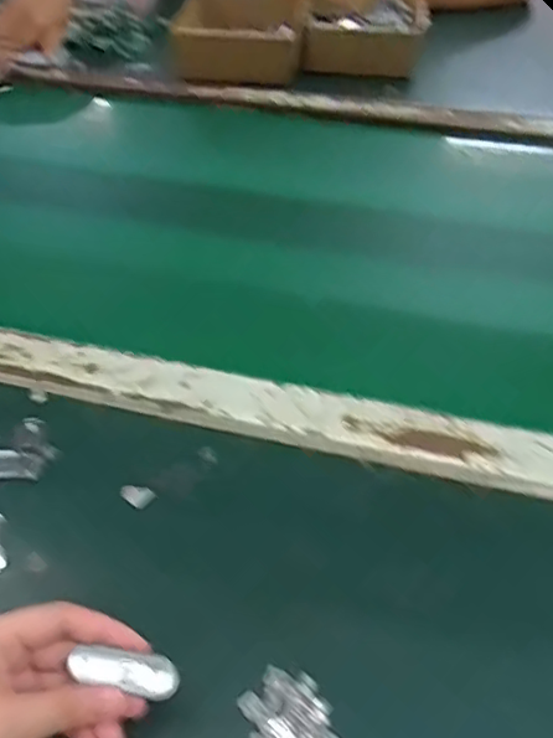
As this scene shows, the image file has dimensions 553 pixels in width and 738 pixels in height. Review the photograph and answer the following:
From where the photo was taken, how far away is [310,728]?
332 mm

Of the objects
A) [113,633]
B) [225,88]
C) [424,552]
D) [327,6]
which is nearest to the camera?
[113,633]

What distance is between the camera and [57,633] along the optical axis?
324 millimetres

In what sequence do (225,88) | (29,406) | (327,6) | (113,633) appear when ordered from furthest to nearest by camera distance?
(327,6) > (225,88) > (29,406) > (113,633)

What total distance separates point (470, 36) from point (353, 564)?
28.82 inches

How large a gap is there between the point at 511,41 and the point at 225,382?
710 millimetres

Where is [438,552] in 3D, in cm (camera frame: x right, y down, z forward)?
(12.2, 13.8, 52.0)

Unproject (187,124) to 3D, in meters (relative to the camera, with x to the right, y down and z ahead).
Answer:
(-0.092, -0.253, 0.718)

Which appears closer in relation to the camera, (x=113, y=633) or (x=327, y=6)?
(x=113, y=633)

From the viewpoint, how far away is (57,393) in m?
0.483

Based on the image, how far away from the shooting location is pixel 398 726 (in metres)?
0.484

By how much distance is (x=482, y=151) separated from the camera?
67.4 cm

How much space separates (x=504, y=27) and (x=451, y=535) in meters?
0.736

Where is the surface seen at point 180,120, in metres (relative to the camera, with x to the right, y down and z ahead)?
(-0.101, -0.259, 0.724)

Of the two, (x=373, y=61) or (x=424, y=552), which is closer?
(x=424, y=552)

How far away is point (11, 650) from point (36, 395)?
205 mm

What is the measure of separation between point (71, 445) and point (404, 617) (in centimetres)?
27.4

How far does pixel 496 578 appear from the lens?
1.652 feet

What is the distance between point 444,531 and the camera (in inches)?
20.56

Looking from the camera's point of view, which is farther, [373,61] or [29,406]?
[373,61]

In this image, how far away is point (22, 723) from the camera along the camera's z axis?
29.5 centimetres

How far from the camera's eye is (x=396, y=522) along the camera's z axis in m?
0.531

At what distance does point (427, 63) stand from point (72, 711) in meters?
0.814
